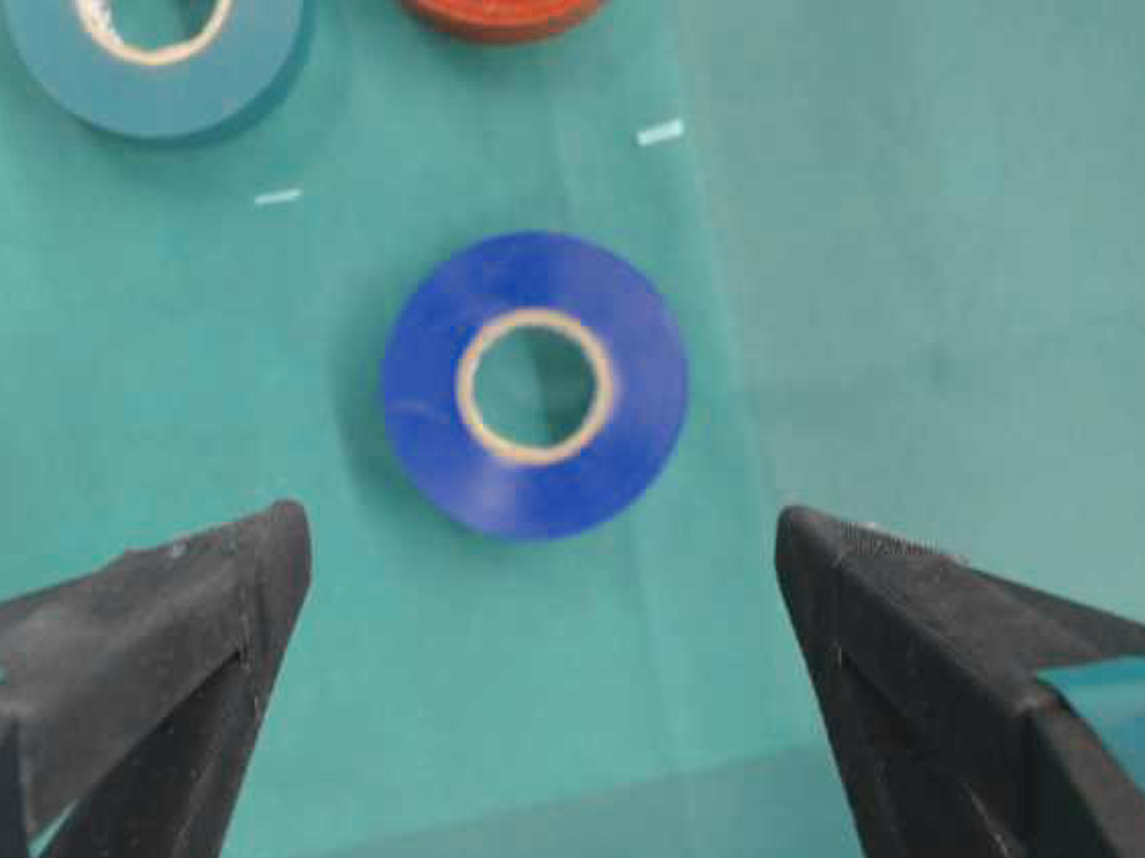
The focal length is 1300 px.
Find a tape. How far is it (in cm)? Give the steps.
Pixel: (555, 284)
Opposite edges: (533, 233), (533, 539)
Apparent size = 539 - 233 = 306 px
Real size ≈ 7.5 cm
Depth = focal length · real size / apparent size = 1300 · 7.5 / 306 = 31.9 cm
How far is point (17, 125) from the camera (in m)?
0.330
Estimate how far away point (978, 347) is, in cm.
34.9
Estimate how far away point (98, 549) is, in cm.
33.6
